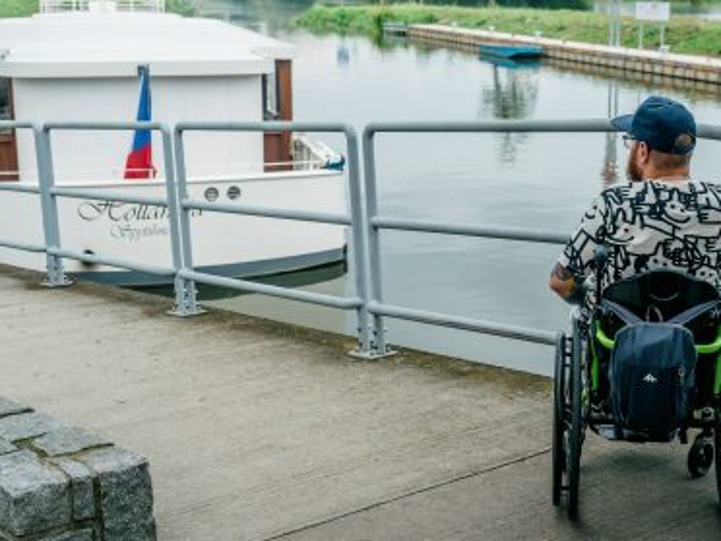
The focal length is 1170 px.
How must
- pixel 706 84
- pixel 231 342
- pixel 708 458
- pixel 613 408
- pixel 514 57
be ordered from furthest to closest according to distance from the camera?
pixel 514 57
pixel 706 84
pixel 231 342
pixel 708 458
pixel 613 408

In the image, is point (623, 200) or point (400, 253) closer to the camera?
point (623, 200)

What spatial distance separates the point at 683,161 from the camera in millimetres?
3496

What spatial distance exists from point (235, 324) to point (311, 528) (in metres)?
2.89

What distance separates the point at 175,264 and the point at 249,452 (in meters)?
2.67

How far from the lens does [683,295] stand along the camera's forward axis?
338 centimetres

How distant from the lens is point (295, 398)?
17.2 feet

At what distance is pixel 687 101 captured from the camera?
112ft

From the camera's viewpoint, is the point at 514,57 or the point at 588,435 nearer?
the point at 588,435

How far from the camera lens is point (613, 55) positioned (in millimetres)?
44176

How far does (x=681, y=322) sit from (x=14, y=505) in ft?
6.37

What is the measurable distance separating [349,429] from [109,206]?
9358 mm

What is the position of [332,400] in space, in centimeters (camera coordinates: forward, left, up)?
(517, 12, -57)

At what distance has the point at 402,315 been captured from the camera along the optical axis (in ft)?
18.1

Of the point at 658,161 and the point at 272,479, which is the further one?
the point at 272,479

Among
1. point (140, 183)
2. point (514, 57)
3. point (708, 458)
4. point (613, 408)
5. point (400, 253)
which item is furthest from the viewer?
point (514, 57)

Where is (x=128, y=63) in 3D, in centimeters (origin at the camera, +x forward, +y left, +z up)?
(1429, 278, 249)

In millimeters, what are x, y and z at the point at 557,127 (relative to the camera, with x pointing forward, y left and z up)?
(4705, -796, 581)

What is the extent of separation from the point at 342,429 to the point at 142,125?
2884 mm

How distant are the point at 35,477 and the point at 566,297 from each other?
1.67 metres

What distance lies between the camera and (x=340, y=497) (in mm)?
4119

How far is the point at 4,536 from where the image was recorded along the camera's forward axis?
3464 millimetres

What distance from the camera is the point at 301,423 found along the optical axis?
4.90m
